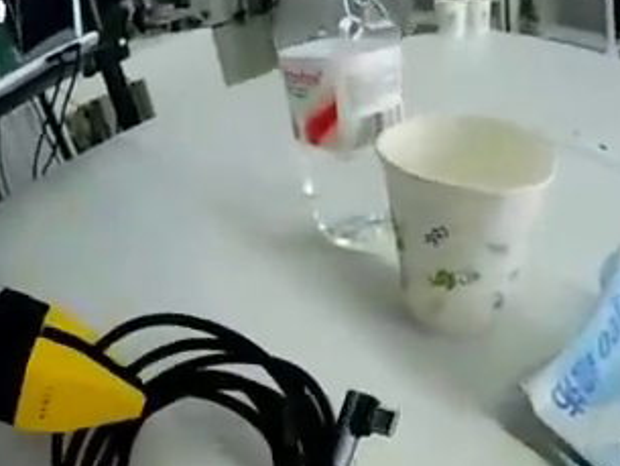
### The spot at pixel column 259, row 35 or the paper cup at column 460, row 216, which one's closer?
The paper cup at column 460, row 216.

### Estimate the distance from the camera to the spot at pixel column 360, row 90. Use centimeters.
19.1 cm.

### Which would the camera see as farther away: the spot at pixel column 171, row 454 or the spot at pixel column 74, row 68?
The spot at pixel column 74, row 68.

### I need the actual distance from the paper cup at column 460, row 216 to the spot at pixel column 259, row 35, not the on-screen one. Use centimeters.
513.1 cm.

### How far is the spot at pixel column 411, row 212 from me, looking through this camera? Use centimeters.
15.6 cm.

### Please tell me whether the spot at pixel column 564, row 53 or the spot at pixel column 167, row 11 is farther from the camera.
The spot at pixel column 167, row 11.

